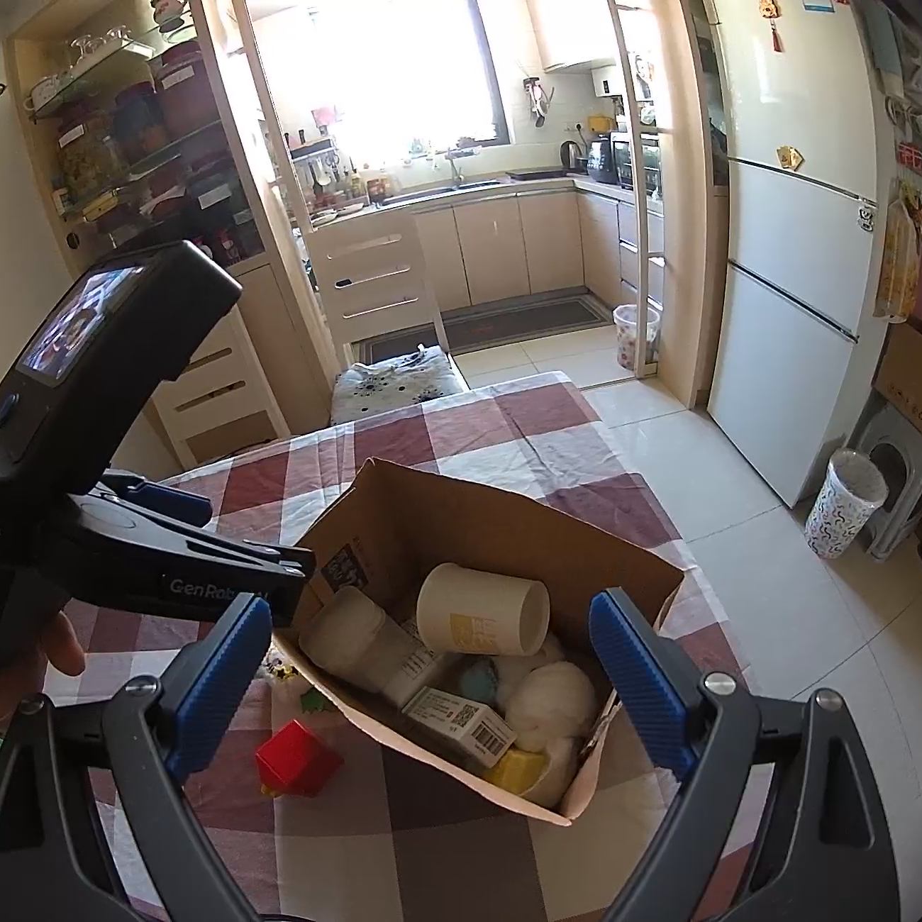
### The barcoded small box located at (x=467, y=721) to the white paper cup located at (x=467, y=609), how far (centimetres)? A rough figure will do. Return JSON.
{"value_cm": 8}

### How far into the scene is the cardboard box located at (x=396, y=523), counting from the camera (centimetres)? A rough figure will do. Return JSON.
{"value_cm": 35}

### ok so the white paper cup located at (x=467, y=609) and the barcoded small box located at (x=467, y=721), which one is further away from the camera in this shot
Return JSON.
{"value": "white paper cup"}

